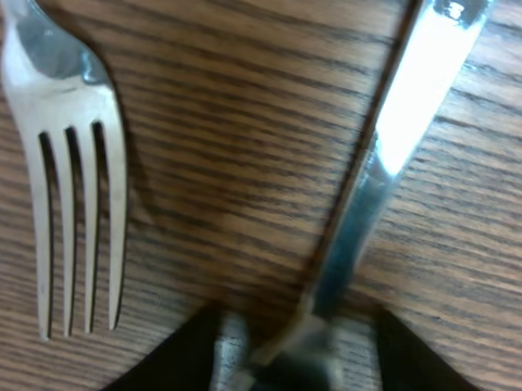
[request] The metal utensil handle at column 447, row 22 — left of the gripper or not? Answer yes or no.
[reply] no
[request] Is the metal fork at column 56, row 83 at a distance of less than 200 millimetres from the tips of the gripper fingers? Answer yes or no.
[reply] yes
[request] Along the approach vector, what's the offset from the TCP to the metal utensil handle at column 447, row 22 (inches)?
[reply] Roughly 0.5 inches.
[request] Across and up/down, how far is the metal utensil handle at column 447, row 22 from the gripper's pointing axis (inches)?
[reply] 1.3 inches to the right, 2.9 inches up.
